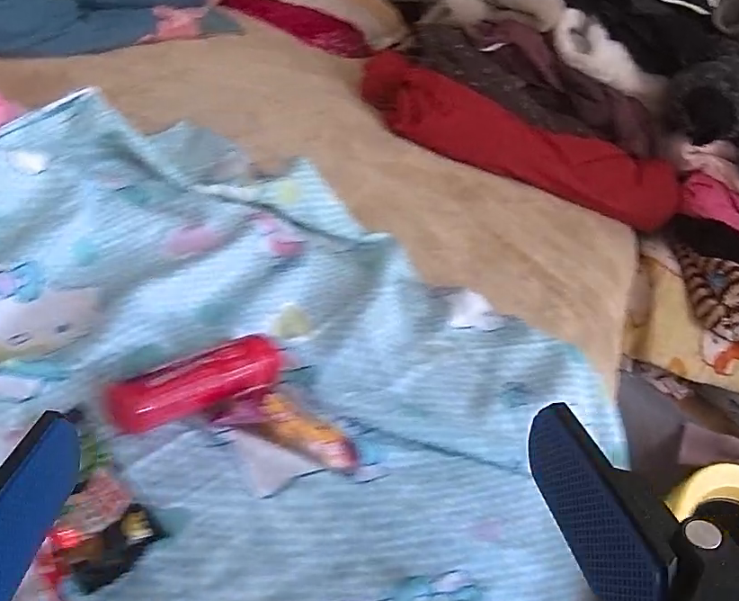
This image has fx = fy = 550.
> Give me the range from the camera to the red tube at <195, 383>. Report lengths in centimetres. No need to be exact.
26 cm
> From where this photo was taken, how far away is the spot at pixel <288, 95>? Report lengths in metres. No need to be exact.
0.77 m
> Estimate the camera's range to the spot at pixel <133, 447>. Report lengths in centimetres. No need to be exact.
24 cm
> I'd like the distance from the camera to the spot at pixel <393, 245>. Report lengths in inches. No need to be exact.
18 in
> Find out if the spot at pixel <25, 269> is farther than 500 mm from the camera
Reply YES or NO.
NO
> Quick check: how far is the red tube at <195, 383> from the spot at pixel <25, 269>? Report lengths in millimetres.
128 mm
